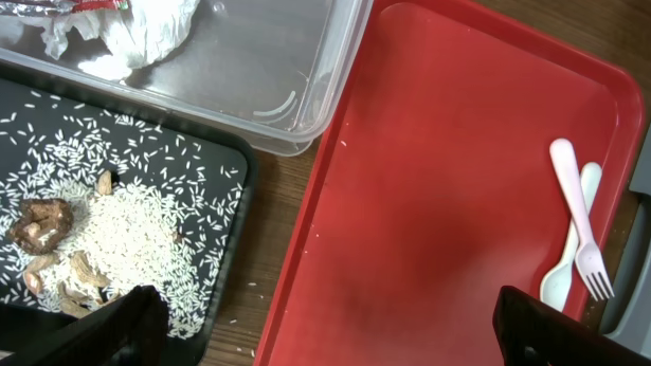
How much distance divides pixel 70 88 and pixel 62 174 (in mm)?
65

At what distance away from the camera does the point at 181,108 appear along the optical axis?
244 mm

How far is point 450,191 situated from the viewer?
317 mm

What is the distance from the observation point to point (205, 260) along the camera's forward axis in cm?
28.5

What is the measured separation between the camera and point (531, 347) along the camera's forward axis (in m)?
0.08

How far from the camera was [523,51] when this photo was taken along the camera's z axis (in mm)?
319

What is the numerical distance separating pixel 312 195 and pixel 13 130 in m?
0.23

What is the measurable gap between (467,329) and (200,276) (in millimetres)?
254

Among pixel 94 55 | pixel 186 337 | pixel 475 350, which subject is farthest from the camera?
pixel 475 350

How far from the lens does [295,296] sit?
0.985 feet

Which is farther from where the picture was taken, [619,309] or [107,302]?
[619,309]

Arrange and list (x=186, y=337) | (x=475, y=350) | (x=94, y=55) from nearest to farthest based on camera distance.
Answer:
(x=94, y=55), (x=186, y=337), (x=475, y=350)

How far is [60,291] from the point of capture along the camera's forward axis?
0.27 metres

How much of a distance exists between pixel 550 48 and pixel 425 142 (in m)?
0.15

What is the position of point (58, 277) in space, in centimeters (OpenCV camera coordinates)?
(-20.5, 7.3, 26.5)

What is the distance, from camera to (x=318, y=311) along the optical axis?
0.998ft

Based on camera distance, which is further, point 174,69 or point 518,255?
point 518,255

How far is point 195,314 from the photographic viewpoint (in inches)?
11.28

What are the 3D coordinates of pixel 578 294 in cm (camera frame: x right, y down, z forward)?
(25.3, 11.2, 33.5)

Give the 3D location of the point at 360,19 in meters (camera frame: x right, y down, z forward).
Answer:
(0.020, -0.094, 0.196)

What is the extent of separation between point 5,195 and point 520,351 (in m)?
0.34

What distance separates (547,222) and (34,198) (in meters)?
0.45

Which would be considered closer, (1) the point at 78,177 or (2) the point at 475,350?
(1) the point at 78,177
